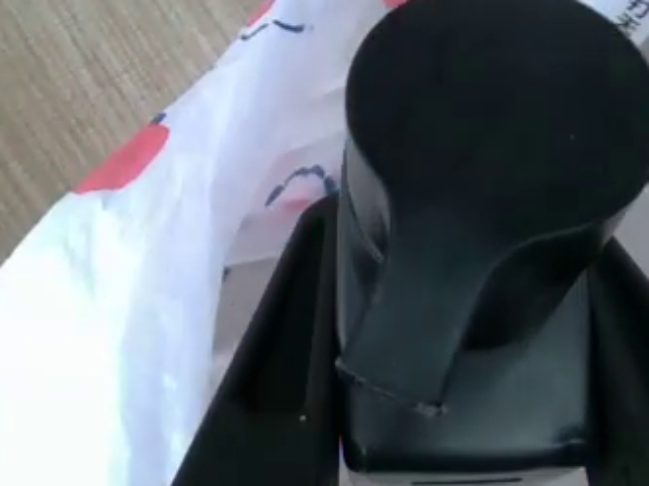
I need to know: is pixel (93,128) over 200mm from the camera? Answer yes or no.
yes

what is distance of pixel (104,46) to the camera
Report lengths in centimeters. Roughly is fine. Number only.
27

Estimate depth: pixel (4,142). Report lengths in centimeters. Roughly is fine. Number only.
26

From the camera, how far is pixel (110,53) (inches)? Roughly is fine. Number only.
11

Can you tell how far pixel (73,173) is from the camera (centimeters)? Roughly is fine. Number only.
26

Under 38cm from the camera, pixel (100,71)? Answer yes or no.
yes

